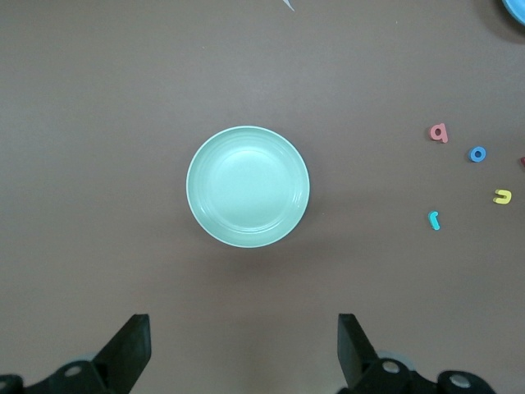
**Question:** Straight-line distance, gripper fingertips to the plate at [247, 180]?
**Answer:** approx. 0.374 m

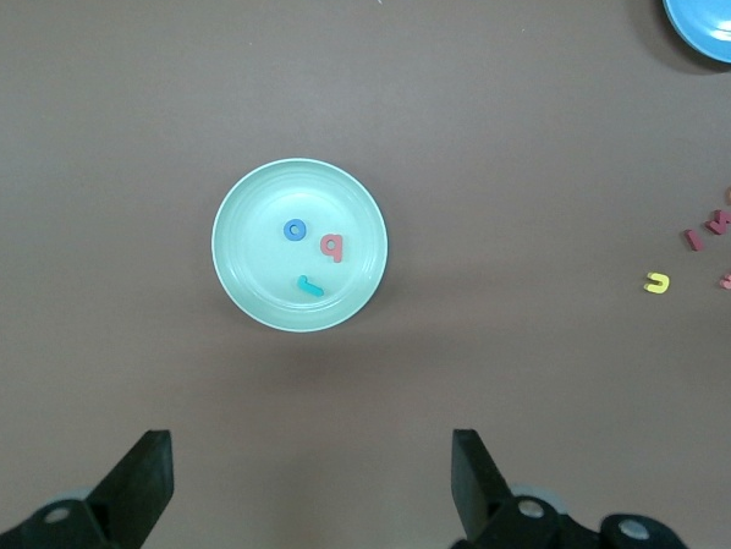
**Question:** Straight-line distance, gripper fingertips to the plate at [300, 242]?
**Answer:** approx. 0.397 m

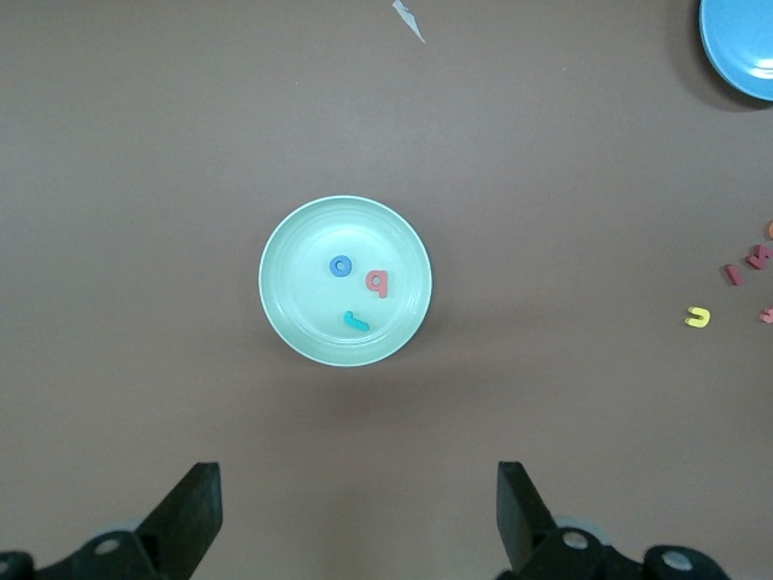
**Question:** Straight-line distance, gripper fingertips to the plate at [344, 274]?
**Answer:** approx. 0.397 m

